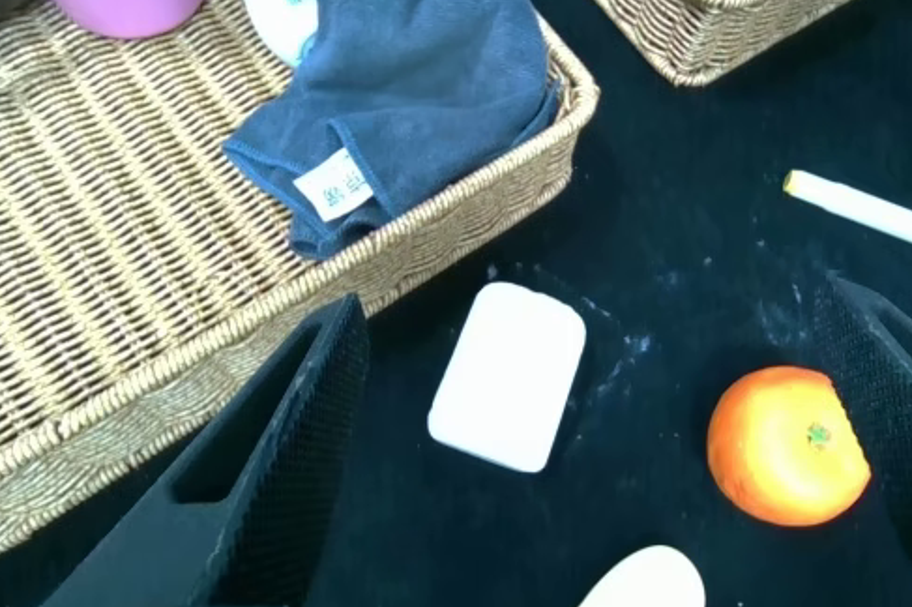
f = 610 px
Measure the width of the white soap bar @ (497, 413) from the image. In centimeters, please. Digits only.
5.8

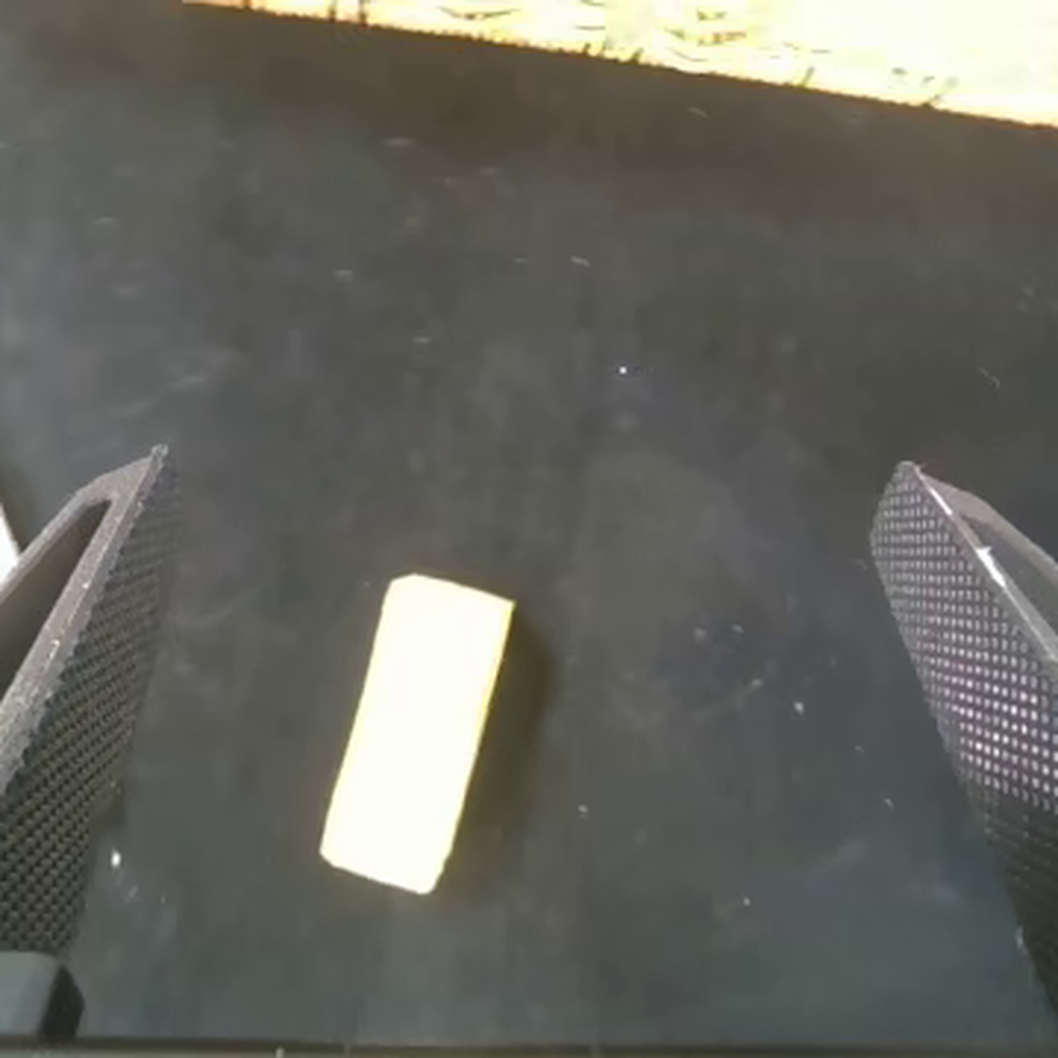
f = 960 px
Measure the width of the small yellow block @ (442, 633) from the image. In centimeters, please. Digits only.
2.7

